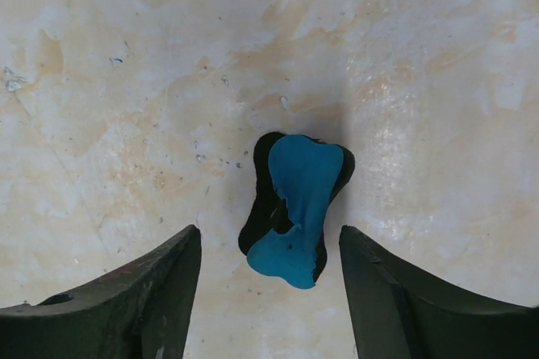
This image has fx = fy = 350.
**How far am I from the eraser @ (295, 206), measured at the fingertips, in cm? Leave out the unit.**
1.8

